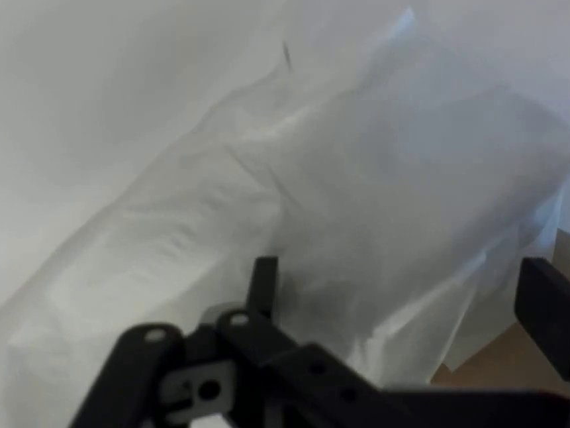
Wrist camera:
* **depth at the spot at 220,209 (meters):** 0.159
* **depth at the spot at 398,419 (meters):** 0.075
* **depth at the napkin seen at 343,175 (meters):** 0.165
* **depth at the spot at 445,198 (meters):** 0.170
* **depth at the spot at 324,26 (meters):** 0.161
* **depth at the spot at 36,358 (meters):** 0.162
